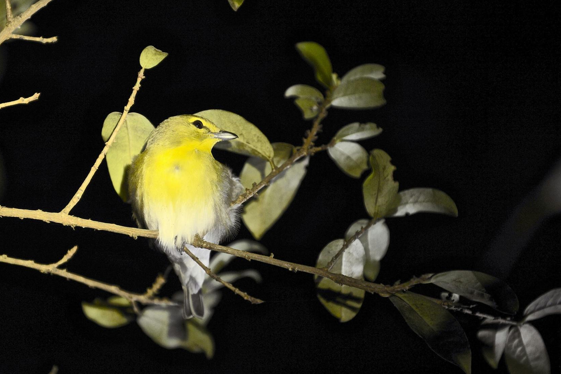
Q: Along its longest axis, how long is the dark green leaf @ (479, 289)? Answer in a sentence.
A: It comes to about 4.1 cm.
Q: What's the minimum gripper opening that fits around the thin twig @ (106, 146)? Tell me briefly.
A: About 0.3 cm across.
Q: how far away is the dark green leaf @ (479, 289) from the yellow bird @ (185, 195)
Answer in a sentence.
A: I'd say 14.8 cm.
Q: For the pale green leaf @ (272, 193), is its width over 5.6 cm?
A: No
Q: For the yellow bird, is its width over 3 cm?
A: Yes
